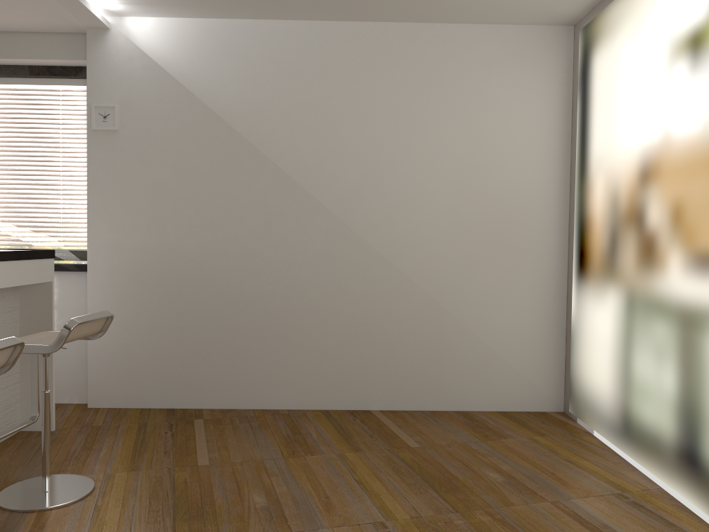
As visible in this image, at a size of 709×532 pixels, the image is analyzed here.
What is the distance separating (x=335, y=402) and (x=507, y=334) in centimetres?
133

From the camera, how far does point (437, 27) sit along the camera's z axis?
4.32 metres

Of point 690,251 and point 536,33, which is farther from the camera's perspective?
point 536,33

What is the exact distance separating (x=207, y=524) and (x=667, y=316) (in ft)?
7.72

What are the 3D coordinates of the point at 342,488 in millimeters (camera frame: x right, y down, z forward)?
(-59, 1090, 3007)

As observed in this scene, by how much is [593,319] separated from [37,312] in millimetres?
3480

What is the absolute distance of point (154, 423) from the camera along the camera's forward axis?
403 cm

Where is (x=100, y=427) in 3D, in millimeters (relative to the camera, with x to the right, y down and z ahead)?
(-1627, 1032, 3937)

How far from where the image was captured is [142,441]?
3665 mm

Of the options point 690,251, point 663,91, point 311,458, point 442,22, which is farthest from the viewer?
point 442,22

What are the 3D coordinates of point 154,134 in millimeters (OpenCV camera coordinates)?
(-1402, -921, 4310)

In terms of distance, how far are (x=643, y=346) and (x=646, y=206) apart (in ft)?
2.43

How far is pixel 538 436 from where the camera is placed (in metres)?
3.87

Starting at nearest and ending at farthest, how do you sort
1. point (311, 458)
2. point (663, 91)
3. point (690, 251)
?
point (690, 251)
point (663, 91)
point (311, 458)

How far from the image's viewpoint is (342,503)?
283 cm

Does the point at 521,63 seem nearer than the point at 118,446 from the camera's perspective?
No

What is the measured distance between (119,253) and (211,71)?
143 cm

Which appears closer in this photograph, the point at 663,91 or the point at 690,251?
the point at 690,251

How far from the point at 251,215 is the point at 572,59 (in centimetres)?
252

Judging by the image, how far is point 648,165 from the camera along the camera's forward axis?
3.21 meters

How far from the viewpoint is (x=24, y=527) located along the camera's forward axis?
256cm

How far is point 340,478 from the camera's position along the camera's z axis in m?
3.14

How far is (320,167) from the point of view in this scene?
434 cm
